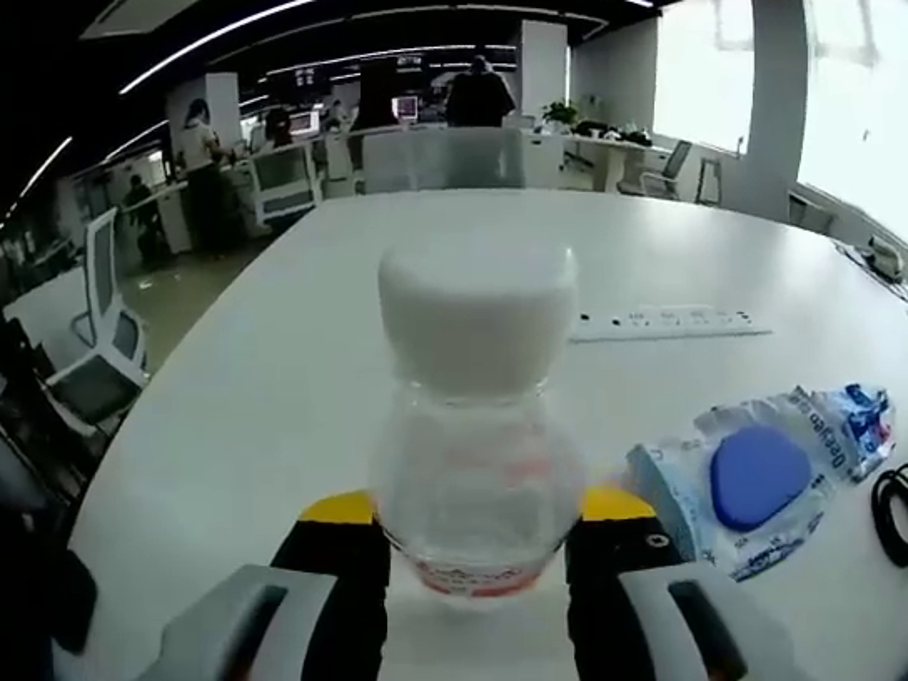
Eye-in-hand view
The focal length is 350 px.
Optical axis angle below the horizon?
Roughly 37°
